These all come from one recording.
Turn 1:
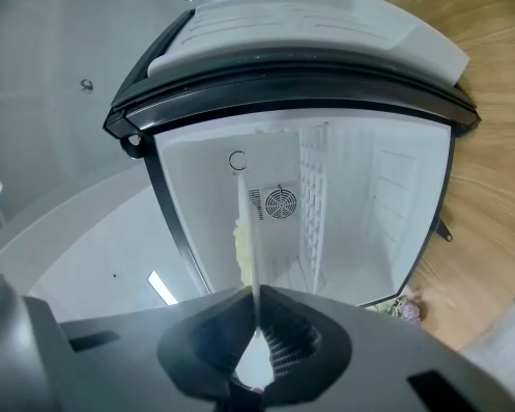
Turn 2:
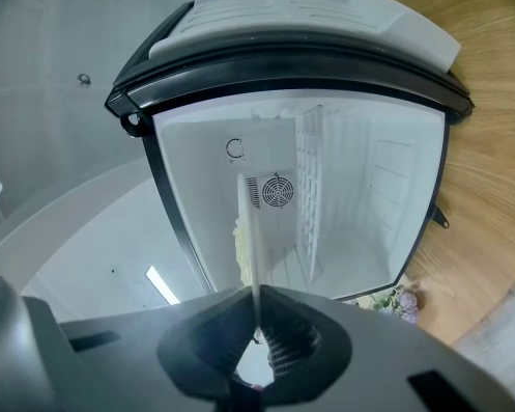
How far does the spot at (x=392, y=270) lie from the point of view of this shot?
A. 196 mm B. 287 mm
B.

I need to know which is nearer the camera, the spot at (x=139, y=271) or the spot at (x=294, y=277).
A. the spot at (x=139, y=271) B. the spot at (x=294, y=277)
B.

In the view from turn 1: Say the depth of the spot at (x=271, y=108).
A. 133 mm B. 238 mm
A.

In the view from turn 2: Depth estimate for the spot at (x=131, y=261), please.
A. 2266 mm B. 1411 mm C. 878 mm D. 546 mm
A.

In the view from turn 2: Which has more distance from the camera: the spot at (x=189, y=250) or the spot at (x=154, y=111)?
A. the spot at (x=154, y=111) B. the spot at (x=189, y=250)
B.

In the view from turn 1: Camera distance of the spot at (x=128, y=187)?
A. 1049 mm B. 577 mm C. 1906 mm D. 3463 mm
A.

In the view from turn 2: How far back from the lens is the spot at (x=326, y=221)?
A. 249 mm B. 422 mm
B.

